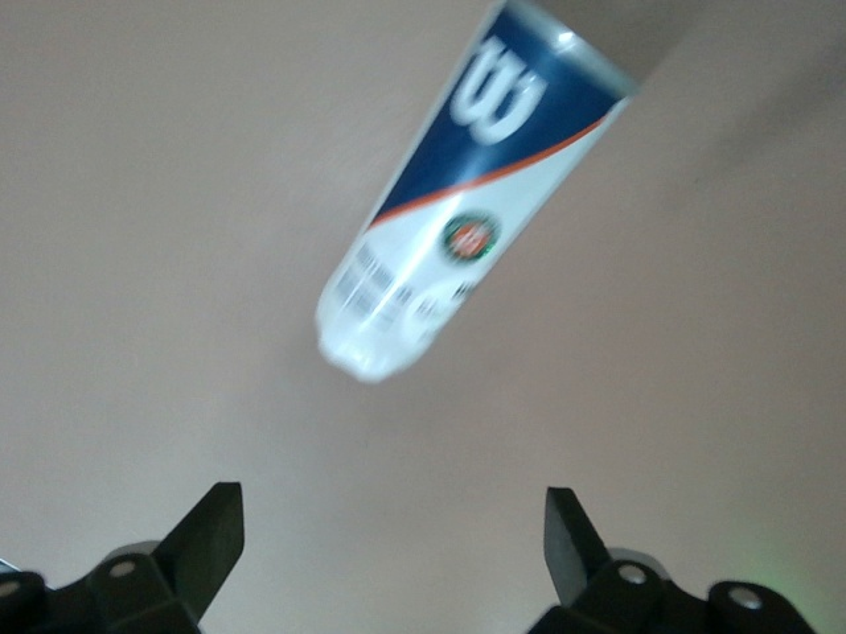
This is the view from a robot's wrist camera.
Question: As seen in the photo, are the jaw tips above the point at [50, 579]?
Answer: yes

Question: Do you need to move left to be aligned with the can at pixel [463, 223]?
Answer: no

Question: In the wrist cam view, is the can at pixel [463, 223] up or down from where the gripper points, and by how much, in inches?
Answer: 4.0 inches up

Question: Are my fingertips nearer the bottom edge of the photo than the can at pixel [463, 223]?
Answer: yes

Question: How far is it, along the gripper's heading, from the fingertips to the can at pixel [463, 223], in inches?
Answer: 3.6 inches

